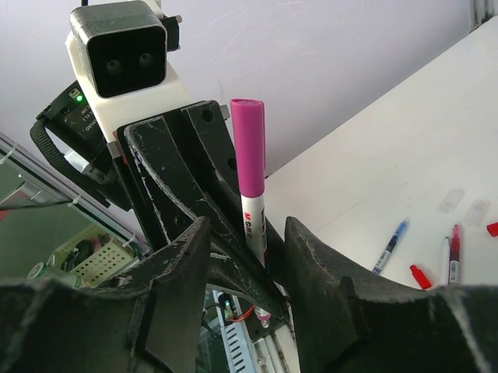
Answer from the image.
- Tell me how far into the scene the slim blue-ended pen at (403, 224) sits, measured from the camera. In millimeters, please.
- roughly 466 millimeters
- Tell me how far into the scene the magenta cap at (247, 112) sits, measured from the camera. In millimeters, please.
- roughly 106 millimeters
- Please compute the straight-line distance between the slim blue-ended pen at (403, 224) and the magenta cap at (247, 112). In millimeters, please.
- roughly 439 millimeters
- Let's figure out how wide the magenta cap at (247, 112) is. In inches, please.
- roughly 0.4 inches
